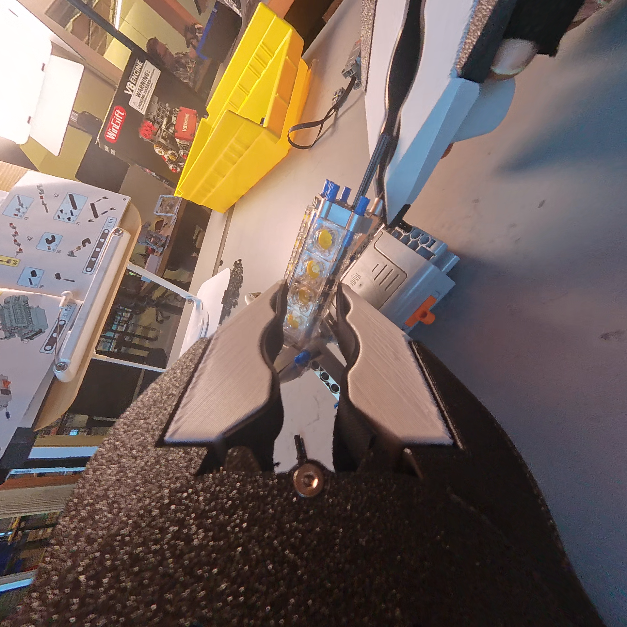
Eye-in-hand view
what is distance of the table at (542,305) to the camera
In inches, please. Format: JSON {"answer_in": 5}
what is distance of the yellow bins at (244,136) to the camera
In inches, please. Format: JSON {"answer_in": 15}
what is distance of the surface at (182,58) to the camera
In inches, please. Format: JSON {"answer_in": 102}
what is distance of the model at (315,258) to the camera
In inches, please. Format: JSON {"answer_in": 5}
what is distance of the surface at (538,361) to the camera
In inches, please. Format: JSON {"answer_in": 5}
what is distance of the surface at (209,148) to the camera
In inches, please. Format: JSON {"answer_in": 16}
